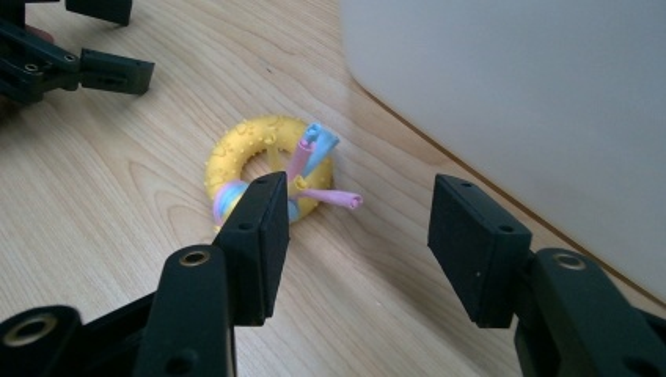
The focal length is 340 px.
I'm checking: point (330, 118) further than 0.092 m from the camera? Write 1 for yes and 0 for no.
1
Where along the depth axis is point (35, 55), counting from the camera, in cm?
18.6 cm
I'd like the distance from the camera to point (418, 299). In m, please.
0.164 m
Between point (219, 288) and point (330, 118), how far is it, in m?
0.166 m
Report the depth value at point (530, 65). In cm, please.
11.3 cm
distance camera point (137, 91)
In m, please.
0.228 m
